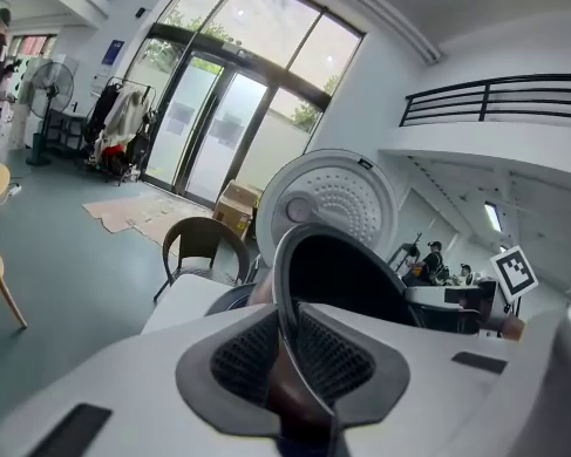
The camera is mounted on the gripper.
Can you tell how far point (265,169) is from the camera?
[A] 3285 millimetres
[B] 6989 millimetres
A
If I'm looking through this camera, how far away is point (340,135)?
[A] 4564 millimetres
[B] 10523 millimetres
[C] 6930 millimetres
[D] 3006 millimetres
D
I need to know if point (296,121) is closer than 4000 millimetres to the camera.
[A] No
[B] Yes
B
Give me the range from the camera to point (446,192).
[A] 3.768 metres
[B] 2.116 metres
A
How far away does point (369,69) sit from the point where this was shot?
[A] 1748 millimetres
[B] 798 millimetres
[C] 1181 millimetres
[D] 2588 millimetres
D
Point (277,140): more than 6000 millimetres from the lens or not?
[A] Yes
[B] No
B
